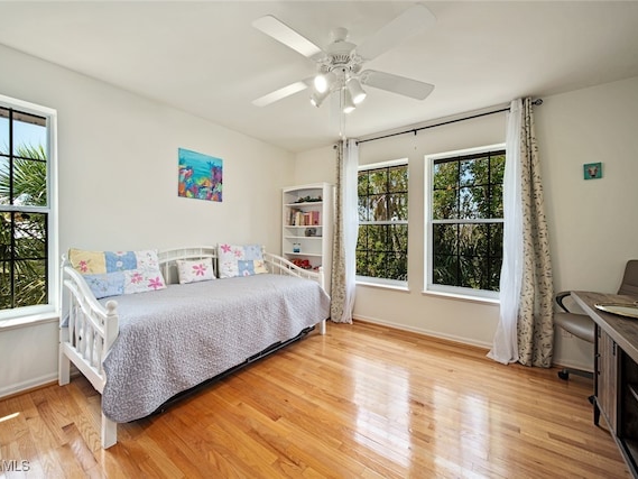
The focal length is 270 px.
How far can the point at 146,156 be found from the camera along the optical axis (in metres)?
2.57

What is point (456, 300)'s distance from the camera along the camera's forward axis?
301cm

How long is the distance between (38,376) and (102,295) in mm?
713

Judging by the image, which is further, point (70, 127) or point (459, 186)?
point (459, 186)

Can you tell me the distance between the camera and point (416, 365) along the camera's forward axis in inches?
97.1

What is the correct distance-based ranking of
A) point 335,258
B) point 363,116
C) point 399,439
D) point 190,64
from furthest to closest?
point 335,258, point 363,116, point 190,64, point 399,439

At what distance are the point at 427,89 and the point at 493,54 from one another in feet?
2.24

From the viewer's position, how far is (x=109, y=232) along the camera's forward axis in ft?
7.62

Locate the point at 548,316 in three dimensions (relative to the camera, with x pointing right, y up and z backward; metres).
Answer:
(2.01, -0.68, -2.47)

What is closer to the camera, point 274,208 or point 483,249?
point 483,249

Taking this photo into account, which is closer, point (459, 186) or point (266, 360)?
point (266, 360)

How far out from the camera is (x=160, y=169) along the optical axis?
268cm

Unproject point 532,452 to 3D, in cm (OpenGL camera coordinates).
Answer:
(113, -113, -149)

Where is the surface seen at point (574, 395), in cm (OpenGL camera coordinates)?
(184, -113, -204)

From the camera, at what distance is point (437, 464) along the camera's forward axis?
1398 millimetres

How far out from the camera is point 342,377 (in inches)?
87.7

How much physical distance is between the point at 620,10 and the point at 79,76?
366 cm

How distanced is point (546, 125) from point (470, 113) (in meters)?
0.66

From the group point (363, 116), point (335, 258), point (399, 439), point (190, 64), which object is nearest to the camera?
point (399, 439)

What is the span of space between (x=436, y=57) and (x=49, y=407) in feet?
11.6

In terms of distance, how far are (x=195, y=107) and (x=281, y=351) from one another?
2.62 m

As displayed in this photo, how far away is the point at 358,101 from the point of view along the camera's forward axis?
1844 mm

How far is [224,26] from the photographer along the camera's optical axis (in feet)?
5.41
